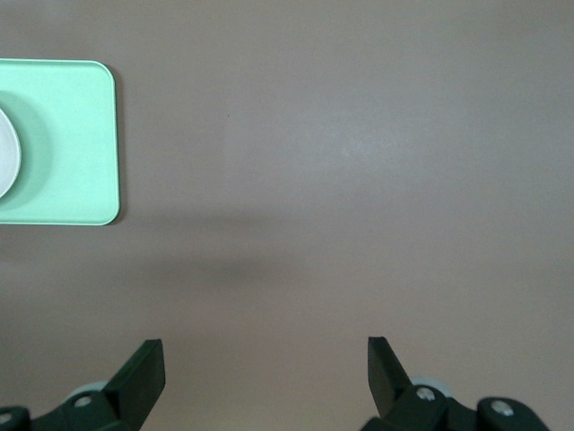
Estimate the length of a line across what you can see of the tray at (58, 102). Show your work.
Physical size ≈ 26.6 cm
Edges: (59, 60), (59, 224)
Size in pixels = 224 - 60 = 164 px
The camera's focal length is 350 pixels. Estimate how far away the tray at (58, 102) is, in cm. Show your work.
Depth = focal length * physical size / size in pixels = 350 * 26.6 / 164 = 56.8 cm
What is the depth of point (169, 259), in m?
0.593
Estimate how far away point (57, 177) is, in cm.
57.5
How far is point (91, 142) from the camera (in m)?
0.568
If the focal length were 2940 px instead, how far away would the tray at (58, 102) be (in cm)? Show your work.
Depth = focal length * physical size / size in pixels = 2940 * 26.6 / 164 = 476.9 cm
